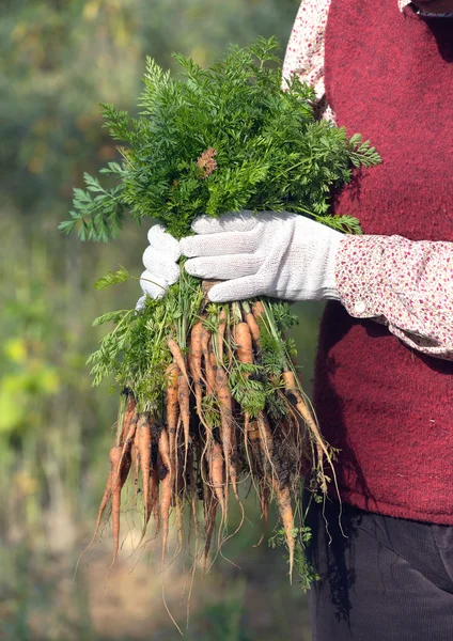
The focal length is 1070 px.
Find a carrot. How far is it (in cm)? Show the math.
Pixel: (227, 430)
Edge pixels: (220, 366), (238, 500)
Apparent size = √((238 − 220)² + (500 − 366)²) = 135 px
Real size ≈ 14.6 cm
Depth = focal length × real size / apparent size = 1070 × 14.6 / 135 = 115.7 cm
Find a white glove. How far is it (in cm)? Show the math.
Pixel: (263, 255)
Edge pixels: (182, 249), (333, 262)
Apparent size = √((333 − 182)² + (262 − 249)²) = 152 px
Real size ≈ 16.9 cm
Depth = focal length × real size / apparent size = 1070 × 16.9 / 152 = 119.0 cm
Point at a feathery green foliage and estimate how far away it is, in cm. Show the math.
Pixel: (220, 149)
Edge pixels: (86, 174), (359, 136)
Apparent size = √((359 − 86)² + (174 − 136)²) = 276 px
Real size ≈ 30.2 cm
Depth = focal length × real size / apparent size = 1070 × 30.2 / 276 = 117.1 cm
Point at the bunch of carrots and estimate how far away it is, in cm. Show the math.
Pixel: (197, 345)
Edge pixels: (205, 567), (231, 50)
Apparent size = √((231 − 205)² + (567 − 50)²) = 518 px
Real size ≈ 57.2 cm
Depth = focal length × real size / apparent size = 1070 × 57.2 / 518 = 118.2 cm
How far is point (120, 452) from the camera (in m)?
1.22
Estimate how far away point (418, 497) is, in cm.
116.4
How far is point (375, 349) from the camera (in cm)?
119.4
